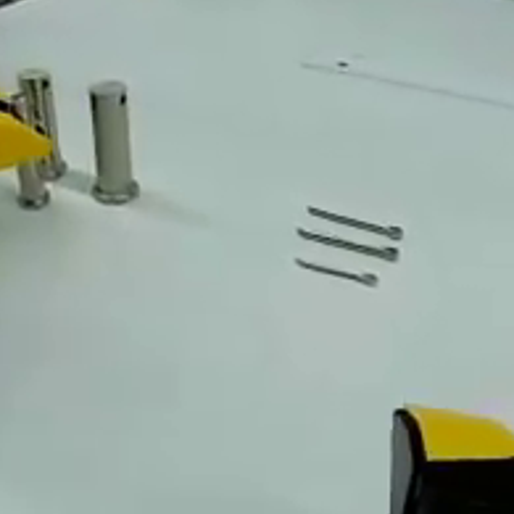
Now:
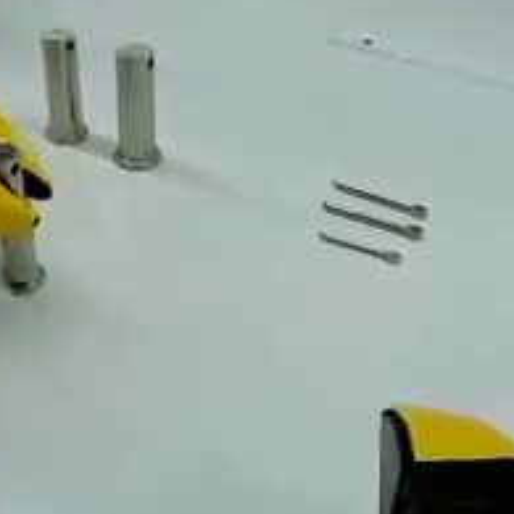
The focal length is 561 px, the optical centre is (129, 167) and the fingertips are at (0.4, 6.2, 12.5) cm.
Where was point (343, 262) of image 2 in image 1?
[320, 286]
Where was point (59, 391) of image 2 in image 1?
[44, 416]
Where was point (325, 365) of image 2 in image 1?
[305, 386]
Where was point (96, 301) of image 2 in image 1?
[78, 331]
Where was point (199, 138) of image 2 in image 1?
[173, 169]
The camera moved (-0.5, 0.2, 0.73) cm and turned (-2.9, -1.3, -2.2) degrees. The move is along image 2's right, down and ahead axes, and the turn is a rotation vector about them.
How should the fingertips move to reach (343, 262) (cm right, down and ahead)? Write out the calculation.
Match in image 1: (320, 286)
Lens distortion: too large to triangulate
Estimated depth ≈ 23.0 cm
Right of the camera ≈ 9.4 cm
Down from the camera ≈ 4.2 cm
Offset = (right, down, depth) − fingertips = (9.4, 4.2, 23.0) − (0.4, 6.2, 12.5) = (9.0, -2.0, 10.5) cm
Between the fingers? no
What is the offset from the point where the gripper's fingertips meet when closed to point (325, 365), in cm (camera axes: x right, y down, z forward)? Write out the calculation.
Match in image 1: (305, 386)
Lens distortion: too large to triangulate
Estimated depth ≈ 18.5 cm
Right of the camera ≈ 7.1 cm
Down from the camera ≈ 7.1 cm
Offset = (right, down, depth) − fingertips = (7.1, 7.1, 18.5) − (0.4, 6.2, 12.5) = (6.7, 0.9, 6.0) cm
Between the fingers? no
